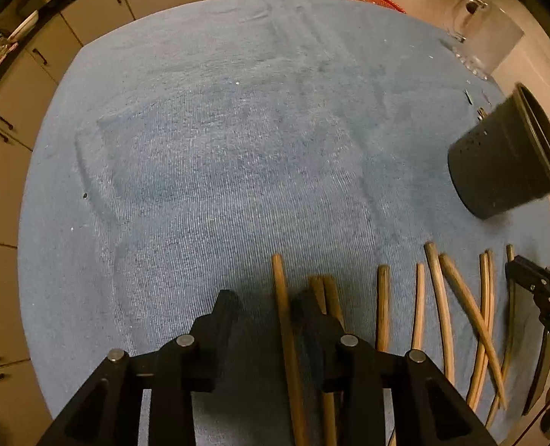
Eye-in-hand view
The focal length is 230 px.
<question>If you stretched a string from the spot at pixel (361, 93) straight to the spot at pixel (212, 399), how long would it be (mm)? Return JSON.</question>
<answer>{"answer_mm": 242}</answer>
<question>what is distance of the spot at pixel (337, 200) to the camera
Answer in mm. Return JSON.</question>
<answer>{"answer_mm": 136}</answer>
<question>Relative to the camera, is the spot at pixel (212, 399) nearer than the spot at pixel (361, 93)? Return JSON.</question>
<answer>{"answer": true}</answer>
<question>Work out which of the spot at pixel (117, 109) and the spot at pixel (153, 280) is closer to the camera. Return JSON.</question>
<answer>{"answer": "spot at pixel (153, 280)"}</answer>
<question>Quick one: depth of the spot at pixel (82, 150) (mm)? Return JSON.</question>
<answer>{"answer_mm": 139}</answer>
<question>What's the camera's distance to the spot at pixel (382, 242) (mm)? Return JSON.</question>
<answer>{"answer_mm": 132}</answer>
